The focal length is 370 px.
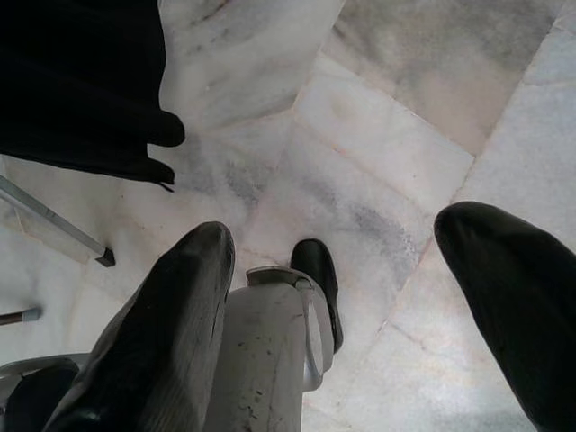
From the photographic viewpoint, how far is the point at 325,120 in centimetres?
63.3

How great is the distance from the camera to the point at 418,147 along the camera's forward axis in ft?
1.984

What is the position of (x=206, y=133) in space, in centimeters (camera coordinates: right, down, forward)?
(-15.0, -14.6, 67.6)

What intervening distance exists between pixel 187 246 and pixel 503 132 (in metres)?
0.638

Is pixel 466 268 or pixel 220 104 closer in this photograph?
pixel 466 268

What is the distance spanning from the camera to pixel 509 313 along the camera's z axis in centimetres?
7.2

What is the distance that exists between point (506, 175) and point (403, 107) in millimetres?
196

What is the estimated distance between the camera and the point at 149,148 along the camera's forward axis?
2.280ft

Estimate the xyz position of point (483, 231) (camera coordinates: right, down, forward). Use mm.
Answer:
(43, 4, 80)

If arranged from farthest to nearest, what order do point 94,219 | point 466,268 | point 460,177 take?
point 94,219 > point 460,177 > point 466,268

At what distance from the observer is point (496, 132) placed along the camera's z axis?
58.4cm

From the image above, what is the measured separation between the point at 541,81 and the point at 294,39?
1.331 ft

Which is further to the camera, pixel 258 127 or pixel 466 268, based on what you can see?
pixel 258 127

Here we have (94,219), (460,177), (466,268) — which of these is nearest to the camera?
(466,268)

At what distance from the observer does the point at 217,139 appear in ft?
2.203

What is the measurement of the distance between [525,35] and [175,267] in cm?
70.6

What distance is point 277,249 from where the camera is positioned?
2.130 feet

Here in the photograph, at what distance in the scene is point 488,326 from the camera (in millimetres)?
81

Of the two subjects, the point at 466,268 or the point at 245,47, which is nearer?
the point at 466,268

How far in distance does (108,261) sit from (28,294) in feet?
0.712

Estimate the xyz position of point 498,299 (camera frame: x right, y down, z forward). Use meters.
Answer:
(0.044, 0.018, 0.076)

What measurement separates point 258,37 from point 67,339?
0.702 metres

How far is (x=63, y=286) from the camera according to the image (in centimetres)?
74.3
